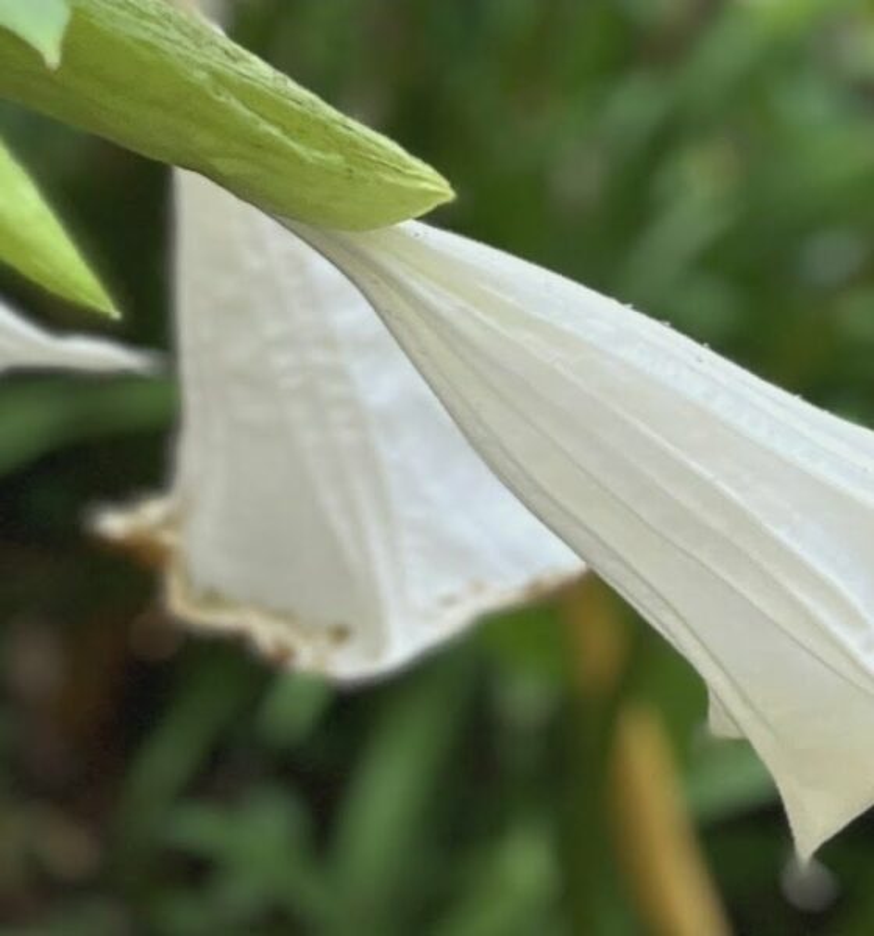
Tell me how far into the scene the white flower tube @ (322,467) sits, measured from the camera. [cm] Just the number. 69.6
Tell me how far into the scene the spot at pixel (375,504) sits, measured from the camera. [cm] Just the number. 69.2
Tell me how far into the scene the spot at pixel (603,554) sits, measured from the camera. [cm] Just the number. 58.1
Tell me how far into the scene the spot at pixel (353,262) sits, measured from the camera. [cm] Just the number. 57.9
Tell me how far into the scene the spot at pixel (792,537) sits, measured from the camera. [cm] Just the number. 58.3
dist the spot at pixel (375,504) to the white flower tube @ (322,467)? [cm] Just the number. 1.7
